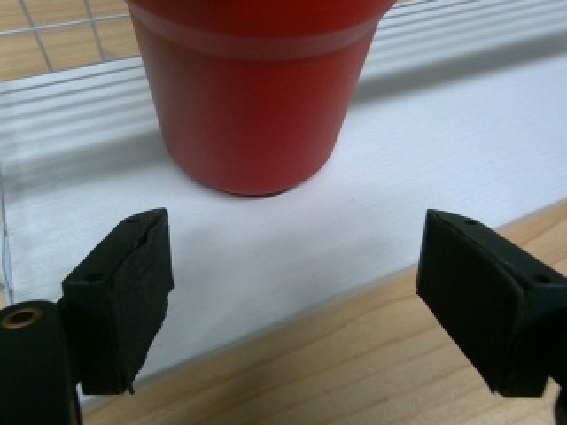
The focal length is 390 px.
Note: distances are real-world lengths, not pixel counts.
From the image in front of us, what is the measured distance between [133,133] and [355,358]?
5.02 inches

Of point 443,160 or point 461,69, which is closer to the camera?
point 443,160

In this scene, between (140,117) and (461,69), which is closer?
(140,117)

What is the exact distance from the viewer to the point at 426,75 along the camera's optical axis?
0.21m

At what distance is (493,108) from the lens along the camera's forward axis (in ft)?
0.67

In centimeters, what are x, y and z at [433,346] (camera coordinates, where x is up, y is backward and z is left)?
(-4.9, -14.3, -5.4)

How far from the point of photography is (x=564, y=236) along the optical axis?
0.588ft

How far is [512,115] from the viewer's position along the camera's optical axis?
20.4 cm

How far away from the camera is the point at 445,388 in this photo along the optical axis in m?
0.14

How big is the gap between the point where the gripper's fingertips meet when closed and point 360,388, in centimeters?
6.0

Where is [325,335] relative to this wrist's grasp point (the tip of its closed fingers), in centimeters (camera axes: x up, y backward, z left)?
(-3.7, -2.6, -1.3)

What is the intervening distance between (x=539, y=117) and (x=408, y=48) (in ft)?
0.26

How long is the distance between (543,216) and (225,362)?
156 millimetres

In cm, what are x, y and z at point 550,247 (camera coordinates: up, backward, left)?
(-1.5, -17.5, -11.6)

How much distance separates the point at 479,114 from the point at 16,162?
0.714 feet

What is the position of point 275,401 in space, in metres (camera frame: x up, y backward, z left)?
(-0.062, -0.126, 0.003)

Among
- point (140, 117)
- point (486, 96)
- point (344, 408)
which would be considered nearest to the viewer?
point (344, 408)

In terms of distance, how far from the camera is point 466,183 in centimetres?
17.6

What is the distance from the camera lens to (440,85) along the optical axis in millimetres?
211

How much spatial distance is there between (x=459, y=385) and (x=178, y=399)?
9.6 centimetres

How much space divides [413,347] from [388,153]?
0.09 meters

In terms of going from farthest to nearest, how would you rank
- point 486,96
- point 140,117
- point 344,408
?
point 486,96 → point 140,117 → point 344,408

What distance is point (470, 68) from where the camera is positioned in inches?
8.76

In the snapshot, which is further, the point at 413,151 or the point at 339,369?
the point at 413,151

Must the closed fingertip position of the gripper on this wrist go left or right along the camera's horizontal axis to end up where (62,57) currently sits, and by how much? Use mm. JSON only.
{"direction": "left", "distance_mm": 127}

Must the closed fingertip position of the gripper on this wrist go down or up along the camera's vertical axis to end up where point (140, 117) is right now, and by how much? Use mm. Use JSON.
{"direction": "up", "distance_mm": 50}

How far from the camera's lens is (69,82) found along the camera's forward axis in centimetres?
17.7
